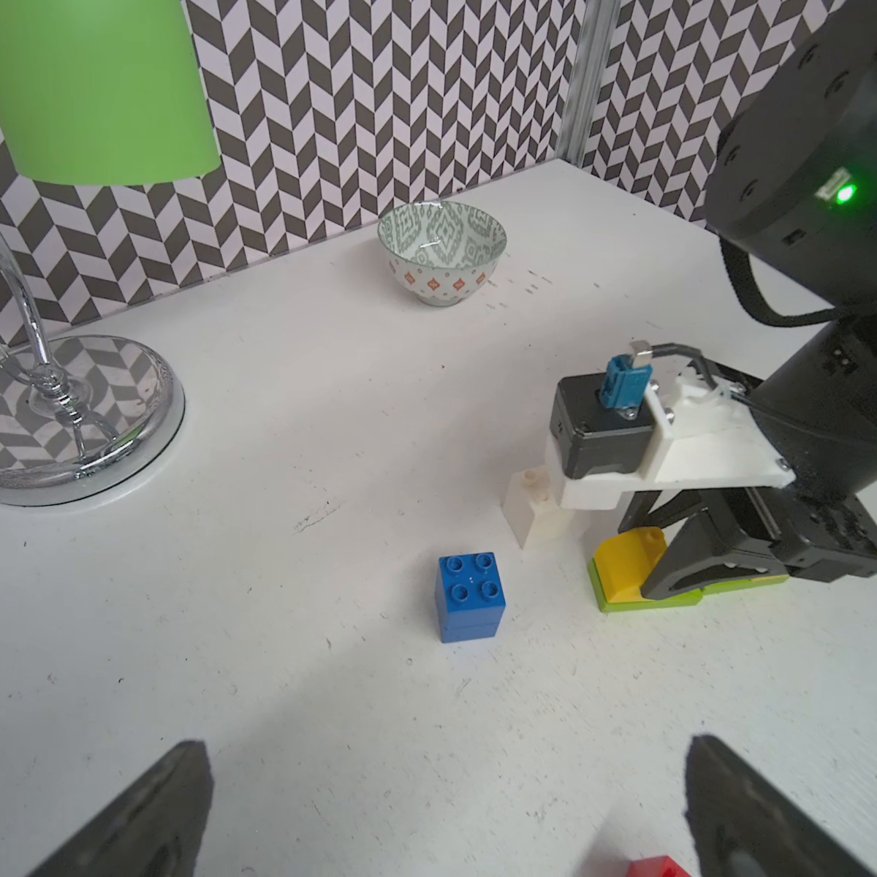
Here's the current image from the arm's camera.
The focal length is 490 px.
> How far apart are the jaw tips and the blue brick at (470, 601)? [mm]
Around 163 mm
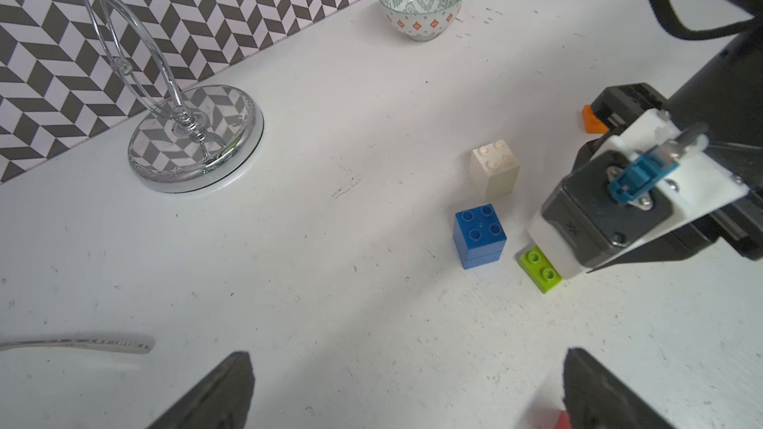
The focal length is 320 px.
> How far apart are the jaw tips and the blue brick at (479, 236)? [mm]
Around 165 mm
